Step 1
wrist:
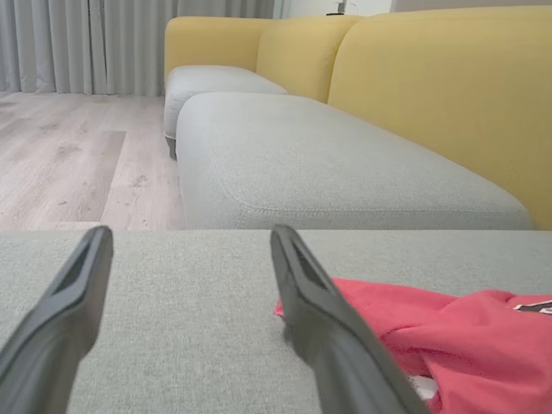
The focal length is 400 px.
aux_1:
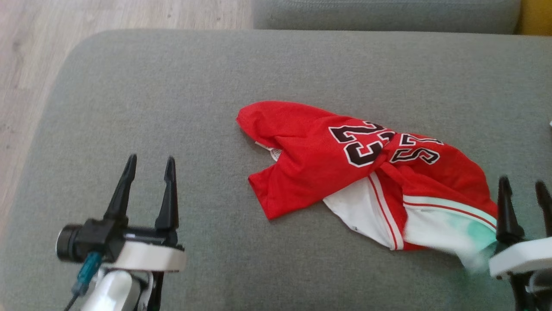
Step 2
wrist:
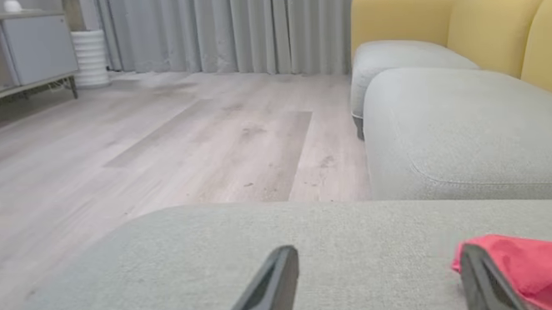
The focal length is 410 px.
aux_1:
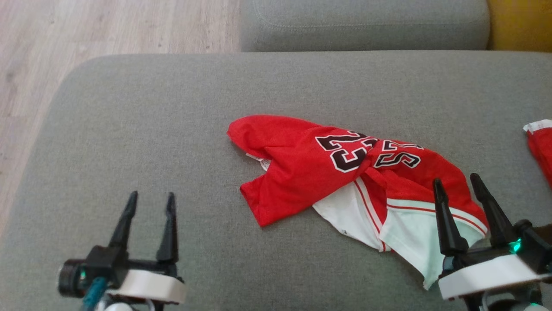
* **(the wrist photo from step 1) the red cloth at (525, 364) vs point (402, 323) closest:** The red cloth at (525, 364).
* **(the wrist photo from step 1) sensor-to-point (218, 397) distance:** 23.4 centimeters.
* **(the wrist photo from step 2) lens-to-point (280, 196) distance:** 135.9 centimeters.
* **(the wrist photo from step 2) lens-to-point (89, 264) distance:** 39.9 centimeters.
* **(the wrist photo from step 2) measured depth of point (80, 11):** 321.4 centimeters.
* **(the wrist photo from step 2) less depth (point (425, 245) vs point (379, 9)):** Point (425, 245).
